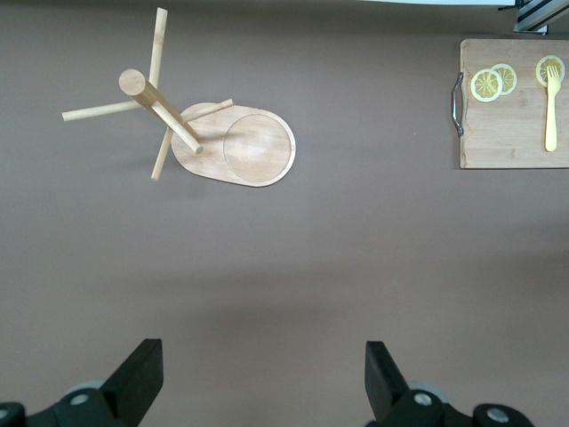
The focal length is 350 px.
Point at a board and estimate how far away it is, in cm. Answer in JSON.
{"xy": [512, 124], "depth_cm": 65.0}
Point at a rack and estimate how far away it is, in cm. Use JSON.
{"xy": [236, 147], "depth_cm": 61.0}
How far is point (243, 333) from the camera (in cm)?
63.6
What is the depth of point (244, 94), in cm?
61.3
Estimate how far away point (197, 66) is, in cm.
60.3
